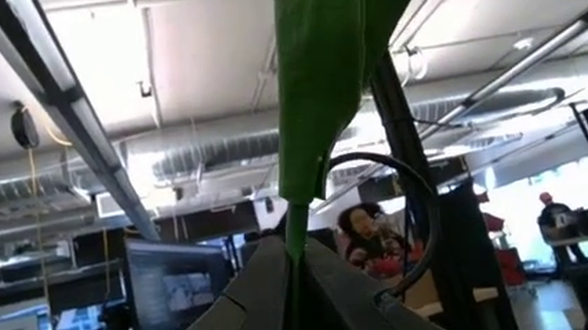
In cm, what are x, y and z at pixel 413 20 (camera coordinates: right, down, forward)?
(90.3, -110.7, 358.8)

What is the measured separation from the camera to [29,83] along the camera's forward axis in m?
1.730

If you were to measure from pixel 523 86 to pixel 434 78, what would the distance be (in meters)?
0.936

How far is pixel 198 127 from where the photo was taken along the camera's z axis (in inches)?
157.49

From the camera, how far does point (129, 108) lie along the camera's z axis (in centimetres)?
352.4

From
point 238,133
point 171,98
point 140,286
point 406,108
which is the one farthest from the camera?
point 238,133

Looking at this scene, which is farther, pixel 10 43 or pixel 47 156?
pixel 47 156

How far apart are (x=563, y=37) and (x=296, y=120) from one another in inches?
129.80

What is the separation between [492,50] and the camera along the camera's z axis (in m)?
4.396

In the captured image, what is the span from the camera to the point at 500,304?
283.4cm

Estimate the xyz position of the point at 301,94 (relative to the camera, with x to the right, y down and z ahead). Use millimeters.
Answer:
(1, -14, 92)

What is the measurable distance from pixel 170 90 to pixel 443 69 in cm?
261.2

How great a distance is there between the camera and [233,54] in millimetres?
3322

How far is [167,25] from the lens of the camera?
2817 millimetres

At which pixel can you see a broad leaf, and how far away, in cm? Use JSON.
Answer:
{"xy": [337, 32], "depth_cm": 9.0}

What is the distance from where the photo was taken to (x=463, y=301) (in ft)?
1.954

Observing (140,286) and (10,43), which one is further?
(10,43)

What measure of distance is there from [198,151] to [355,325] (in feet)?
13.248
